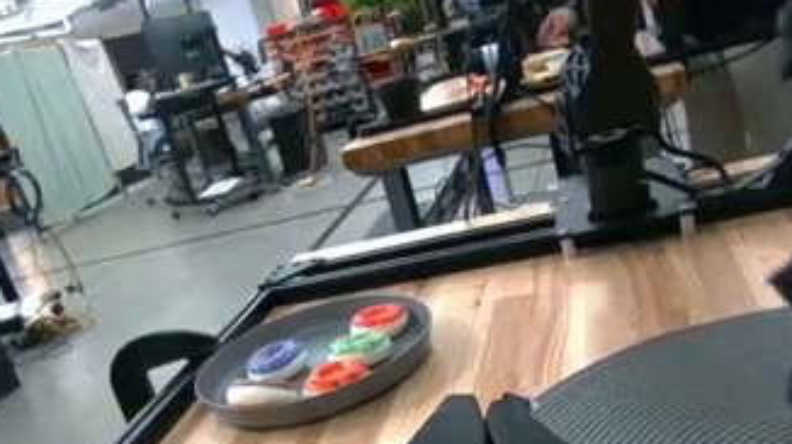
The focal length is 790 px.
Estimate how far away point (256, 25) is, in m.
5.302
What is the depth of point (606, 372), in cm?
52.1
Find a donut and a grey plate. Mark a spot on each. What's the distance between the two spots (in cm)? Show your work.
Donut: at (382, 319), depth ~ 67.2 cm
Grey plate: at (319, 323), depth ~ 73.6 cm
Offset across the image ~ 6.2 cm
Depth offset = 73.6 - 67.2 = 6.4 cm
Distance = sqrt(offset across the image**2 + depth offset**2) = sqrt(6.2**2 + 6.4**2) = 8.9 cm
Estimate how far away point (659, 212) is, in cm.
72.7
